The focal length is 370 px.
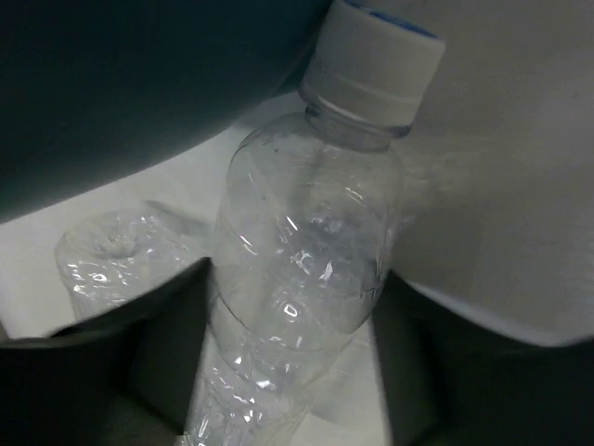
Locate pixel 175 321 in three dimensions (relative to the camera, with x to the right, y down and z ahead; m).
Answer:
(-0.037, 0.028, 0.103)

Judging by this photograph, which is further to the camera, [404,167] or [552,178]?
[404,167]

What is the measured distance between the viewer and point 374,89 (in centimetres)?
10.0

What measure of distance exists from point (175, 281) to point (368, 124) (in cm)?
7.6

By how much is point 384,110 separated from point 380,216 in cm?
3.6

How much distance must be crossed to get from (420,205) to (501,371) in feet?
0.292

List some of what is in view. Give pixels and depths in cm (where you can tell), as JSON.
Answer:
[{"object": "slim clear bottle", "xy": [306, 252]}, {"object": "white cap", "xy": [370, 60], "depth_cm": 9.7}]

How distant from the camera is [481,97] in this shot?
0.108 m

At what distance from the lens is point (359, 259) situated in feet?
0.396

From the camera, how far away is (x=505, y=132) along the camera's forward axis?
4.23 inches

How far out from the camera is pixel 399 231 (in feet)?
0.455

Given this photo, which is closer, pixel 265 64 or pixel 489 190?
pixel 265 64

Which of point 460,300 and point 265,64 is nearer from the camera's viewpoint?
point 265,64

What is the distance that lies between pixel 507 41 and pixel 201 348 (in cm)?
13.4

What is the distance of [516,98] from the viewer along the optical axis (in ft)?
0.337

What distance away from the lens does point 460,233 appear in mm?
126

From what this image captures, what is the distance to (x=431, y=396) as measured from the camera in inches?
2.84

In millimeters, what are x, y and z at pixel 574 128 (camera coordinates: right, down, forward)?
(73, -25, 98)
